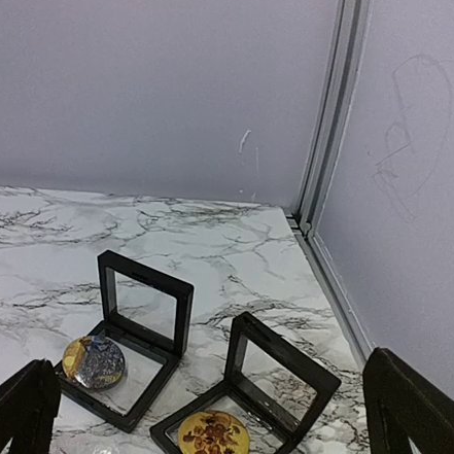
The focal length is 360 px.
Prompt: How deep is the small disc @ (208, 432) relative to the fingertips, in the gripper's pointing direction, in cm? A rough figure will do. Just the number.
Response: 4

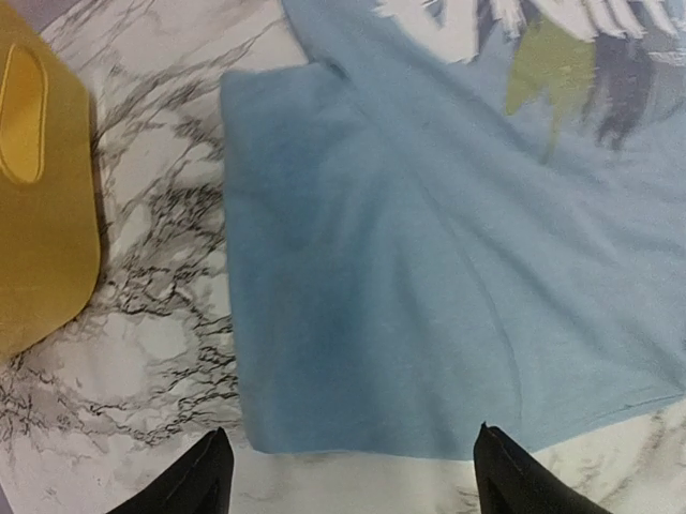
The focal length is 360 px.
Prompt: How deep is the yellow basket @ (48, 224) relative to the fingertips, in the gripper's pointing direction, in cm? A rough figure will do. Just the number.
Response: 6

